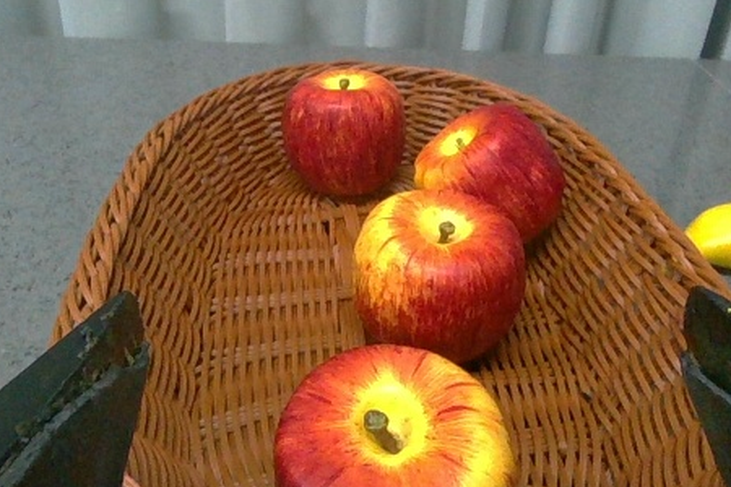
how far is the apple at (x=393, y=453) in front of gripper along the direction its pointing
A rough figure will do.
34 mm
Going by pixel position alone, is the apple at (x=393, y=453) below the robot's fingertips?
yes
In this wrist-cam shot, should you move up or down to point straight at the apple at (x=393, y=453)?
down
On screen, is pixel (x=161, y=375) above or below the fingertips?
below
